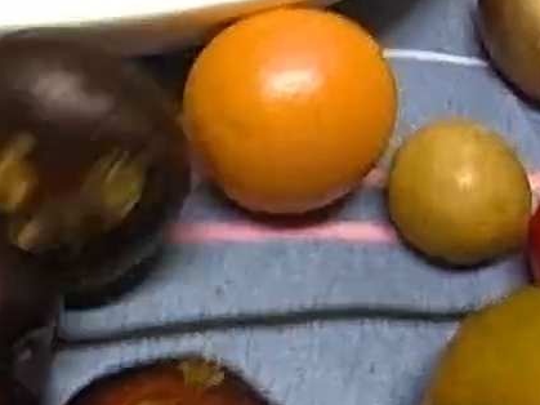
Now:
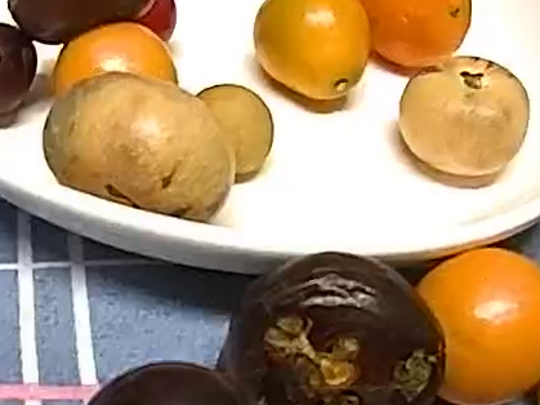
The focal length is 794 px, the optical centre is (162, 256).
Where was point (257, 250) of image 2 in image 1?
out of view
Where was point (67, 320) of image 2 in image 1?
out of view
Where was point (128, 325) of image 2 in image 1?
out of view
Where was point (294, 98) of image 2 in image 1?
out of view
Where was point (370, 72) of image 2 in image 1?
out of view
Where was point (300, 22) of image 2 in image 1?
out of view
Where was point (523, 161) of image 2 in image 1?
out of view
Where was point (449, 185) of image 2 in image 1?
out of view
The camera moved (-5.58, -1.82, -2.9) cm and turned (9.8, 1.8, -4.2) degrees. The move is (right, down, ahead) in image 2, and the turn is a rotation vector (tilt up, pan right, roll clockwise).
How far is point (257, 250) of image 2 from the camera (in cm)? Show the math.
In image 1: out of view, so can't triangulate
Depth ≈ 16.8 cm
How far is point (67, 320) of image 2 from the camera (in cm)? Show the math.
In image 1: out of view, so can't triangulate
Depth ≈ 19.2 cm
